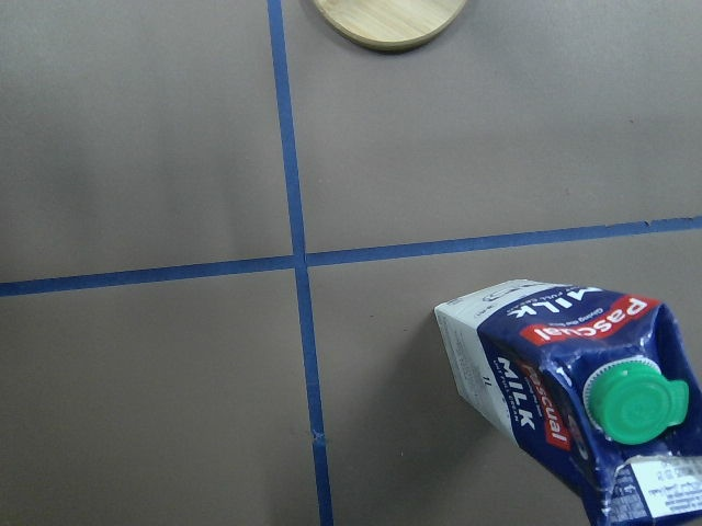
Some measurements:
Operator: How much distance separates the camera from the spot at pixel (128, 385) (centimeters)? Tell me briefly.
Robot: About 37.5 cm.
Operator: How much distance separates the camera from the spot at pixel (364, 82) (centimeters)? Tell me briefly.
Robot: About 37.2 cm.
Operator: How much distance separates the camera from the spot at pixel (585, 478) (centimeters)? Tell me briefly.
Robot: About 20.6 cm.
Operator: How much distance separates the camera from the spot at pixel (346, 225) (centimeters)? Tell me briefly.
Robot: About 37.7 cm.
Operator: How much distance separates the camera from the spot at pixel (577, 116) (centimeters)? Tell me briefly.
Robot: About 38.0 cm.
